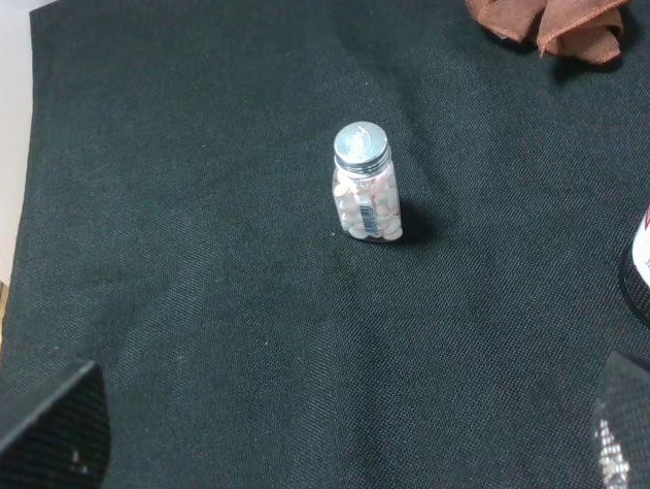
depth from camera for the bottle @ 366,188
36.6 centimetres.
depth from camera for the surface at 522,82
46.7 centimetres.
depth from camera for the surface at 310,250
41.9 centimetres.
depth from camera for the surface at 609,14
44.0 centimetres.
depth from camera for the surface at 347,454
34.7 centimetres.
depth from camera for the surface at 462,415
34.9 centimetres.
